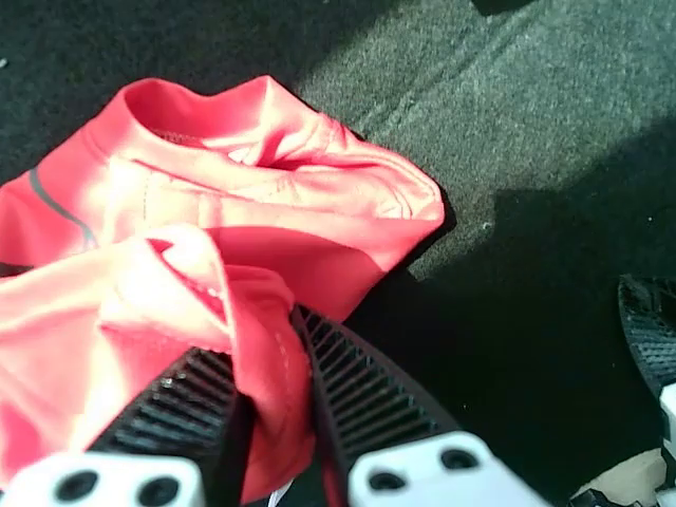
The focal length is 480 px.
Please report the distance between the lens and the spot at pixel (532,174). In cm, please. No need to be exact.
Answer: 18 cm
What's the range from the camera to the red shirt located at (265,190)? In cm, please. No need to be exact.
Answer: 16 cm
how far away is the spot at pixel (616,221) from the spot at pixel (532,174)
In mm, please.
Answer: 38 mm
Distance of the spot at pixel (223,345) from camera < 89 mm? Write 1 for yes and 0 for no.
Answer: 0
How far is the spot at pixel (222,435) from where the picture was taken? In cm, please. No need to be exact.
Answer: 8 cm
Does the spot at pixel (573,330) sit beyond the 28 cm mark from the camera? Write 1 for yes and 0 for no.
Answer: 0
